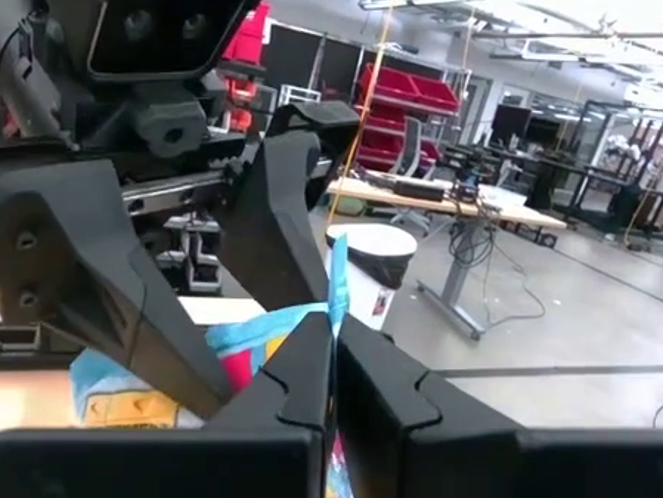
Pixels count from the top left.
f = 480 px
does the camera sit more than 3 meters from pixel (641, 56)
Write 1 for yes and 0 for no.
1
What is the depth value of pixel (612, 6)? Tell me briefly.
I'd say 5.25 meters.
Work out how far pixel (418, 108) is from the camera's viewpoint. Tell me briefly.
Somewhere near 5.08 meters.
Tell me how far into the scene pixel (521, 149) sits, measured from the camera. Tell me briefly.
The depth is 5.61 meters.
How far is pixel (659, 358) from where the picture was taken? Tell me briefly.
The camera is 3.36 meters from pixel (659, 358).
